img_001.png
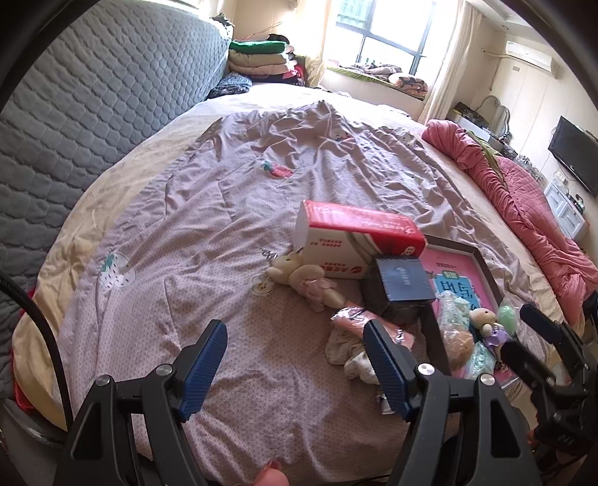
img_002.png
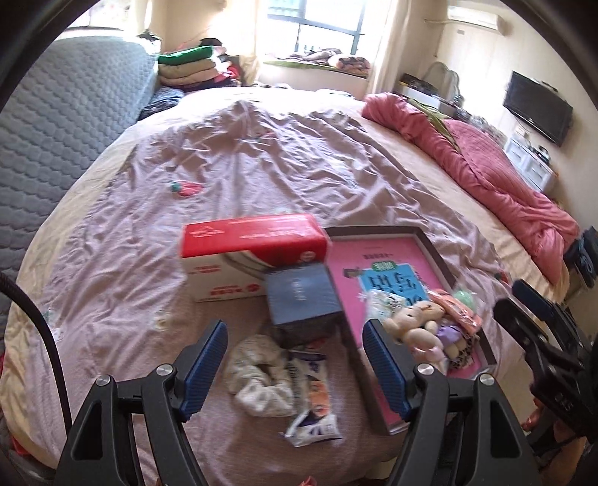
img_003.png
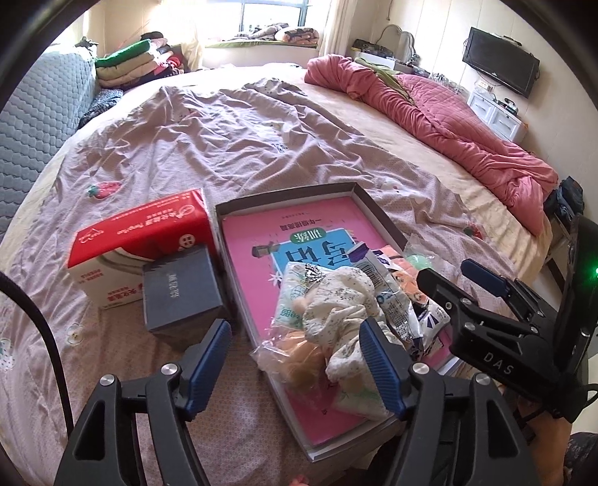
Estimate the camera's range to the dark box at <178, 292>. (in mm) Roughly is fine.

177

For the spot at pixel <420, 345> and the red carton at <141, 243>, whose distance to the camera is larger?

red carton at <141, 243>

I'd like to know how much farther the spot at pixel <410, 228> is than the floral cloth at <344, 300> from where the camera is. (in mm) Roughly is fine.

188

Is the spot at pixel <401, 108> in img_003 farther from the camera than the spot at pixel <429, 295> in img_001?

Yes

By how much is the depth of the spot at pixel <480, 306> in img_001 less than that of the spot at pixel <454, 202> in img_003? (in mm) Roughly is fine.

64

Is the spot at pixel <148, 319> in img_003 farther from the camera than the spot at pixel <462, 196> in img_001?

No

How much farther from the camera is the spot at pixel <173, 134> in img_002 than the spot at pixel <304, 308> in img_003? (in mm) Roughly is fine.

362

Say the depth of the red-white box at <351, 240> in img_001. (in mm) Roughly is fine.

280

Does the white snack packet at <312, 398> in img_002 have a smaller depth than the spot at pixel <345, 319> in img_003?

No

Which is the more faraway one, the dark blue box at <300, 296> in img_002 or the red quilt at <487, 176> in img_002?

red quilt

